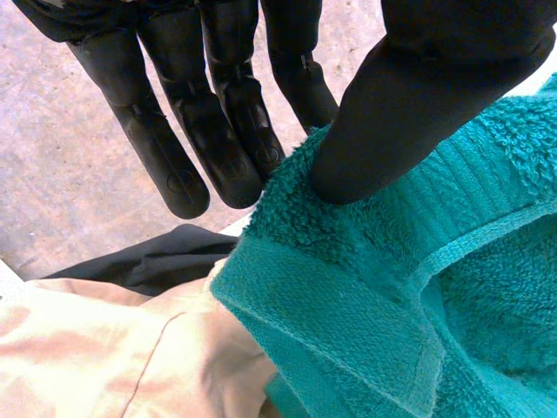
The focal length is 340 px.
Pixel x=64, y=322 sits 21.5 centimeters from the camera.
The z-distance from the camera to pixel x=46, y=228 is 56.3 centimeters.
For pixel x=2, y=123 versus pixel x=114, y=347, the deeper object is pixel x=2, y=123.
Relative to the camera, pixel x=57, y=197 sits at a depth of 55.5 centimeters.
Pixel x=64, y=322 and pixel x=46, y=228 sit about 43.1 centimeters from each other.
